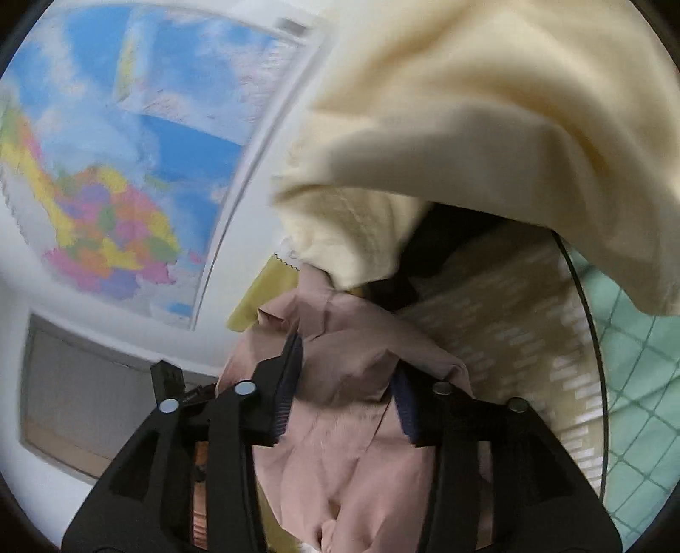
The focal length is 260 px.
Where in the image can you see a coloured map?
(106, 169)

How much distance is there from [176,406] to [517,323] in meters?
0.154

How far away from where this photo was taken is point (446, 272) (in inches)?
6.43

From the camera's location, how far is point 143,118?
0.178 m

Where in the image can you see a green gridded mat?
(638, 383)

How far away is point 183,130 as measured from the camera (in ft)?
0.681

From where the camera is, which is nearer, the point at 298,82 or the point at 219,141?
the point at 298,82

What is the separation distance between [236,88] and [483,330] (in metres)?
0.272

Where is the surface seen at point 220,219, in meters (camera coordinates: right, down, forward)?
(-0.170, -0.082, 0.336)

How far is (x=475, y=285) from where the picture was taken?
142 mm

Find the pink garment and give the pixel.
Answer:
(352, 353)

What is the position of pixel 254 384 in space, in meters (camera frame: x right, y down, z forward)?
(-0.027, 0.033, 0.074)

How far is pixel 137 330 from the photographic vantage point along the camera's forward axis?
2.632 feet

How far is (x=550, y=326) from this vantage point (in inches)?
3.75

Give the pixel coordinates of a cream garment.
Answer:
[467,127]

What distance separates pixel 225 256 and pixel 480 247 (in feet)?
1.288

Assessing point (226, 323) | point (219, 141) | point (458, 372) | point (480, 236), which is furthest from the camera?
point (226, 323)

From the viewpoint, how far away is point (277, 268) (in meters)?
0.417

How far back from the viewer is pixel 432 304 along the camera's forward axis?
0.554 feet

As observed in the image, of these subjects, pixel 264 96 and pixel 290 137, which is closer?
pixel 264 96

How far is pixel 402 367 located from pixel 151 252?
19.23 inches
